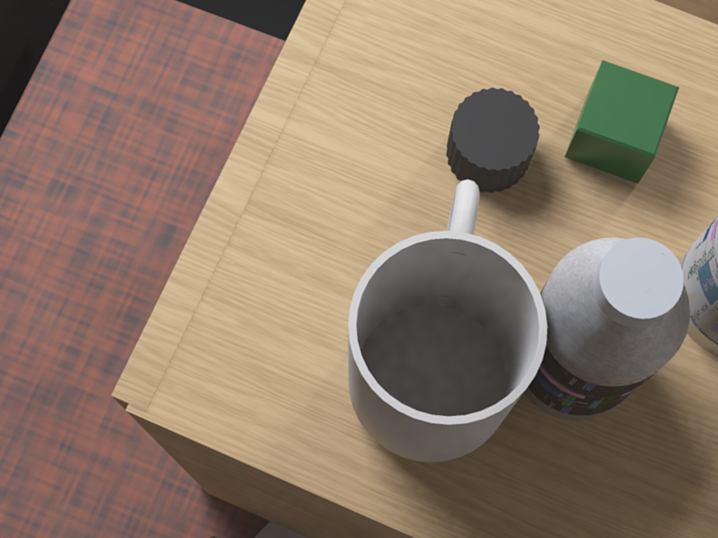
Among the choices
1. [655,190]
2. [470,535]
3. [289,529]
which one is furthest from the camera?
[289,529]

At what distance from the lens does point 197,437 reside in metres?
0.586

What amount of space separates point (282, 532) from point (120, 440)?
0.450ft

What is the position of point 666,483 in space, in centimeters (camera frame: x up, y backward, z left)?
(-9.7, -58.2, -13.9)

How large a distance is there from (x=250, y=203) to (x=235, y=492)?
0.251 metres

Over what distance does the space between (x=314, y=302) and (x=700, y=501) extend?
0.197 m

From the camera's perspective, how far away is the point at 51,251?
986 millimetres

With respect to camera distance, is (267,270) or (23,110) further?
(23,110)

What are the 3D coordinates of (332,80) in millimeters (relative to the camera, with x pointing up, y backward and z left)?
(93, -634, 13)

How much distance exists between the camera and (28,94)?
102.1 cm

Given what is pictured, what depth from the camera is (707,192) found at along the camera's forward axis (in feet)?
2.033

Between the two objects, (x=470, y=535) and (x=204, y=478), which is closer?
(x=470, y=535)

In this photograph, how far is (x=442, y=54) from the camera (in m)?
0.638

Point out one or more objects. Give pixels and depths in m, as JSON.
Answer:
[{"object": "bottle", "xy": [608, 325], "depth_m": 0.475}, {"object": "cube", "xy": [622, 122], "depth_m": 0.589}]

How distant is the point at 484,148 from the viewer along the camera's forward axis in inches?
23.28

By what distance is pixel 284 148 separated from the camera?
624mm

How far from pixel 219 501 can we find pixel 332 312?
0.376m

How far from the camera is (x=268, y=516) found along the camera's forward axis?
887mm
